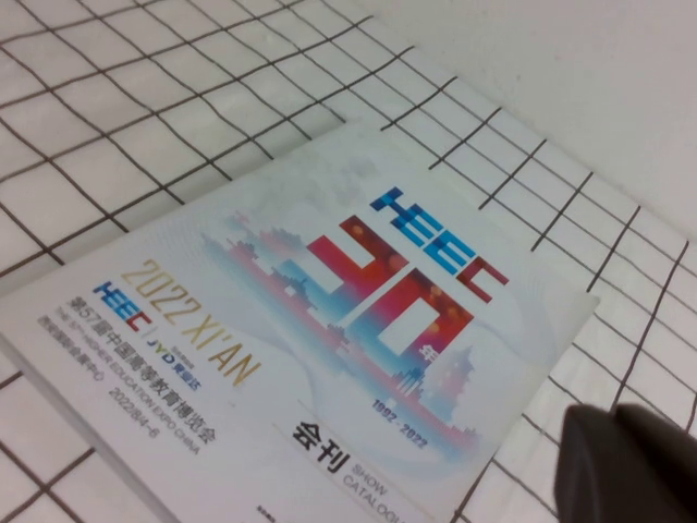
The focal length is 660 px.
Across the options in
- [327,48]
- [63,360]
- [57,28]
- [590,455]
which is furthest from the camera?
[327,48]

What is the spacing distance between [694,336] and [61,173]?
0.43 m

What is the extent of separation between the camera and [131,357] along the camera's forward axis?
1.010ft

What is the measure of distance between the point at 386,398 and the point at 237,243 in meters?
0.12

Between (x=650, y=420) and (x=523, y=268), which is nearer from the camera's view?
(x=650, y=420)

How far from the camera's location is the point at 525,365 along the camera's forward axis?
39.7cm

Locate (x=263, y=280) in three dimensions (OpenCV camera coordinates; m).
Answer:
(-0.046, 0.003, 0.363)

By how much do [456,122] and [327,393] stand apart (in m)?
0.29

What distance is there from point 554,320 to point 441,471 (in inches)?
5.89

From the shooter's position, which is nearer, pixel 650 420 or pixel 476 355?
pixel 650 420

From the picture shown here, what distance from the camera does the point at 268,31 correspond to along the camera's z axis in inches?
20.38

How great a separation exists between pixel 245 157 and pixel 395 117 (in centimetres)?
14.3

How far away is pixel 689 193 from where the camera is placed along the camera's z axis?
53.2 cm

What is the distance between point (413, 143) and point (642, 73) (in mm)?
179

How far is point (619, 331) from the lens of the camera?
0.45 m

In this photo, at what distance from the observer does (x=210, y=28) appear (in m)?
0.49

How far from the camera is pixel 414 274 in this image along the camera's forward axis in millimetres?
409

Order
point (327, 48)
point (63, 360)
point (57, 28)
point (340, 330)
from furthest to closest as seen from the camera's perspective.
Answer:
point (327, 48) → point (57, 28) → point (340, 330) → point (63, 360)

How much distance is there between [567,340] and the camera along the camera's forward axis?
42.6 centimetres

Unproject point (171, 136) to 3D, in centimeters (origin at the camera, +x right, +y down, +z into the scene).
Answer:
(-10.8, -8.6, 40.8)

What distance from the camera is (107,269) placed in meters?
0.33

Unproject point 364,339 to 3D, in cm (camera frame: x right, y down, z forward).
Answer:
(1.0, 3.5, 36.4)

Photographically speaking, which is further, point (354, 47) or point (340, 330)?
point (354, 47)
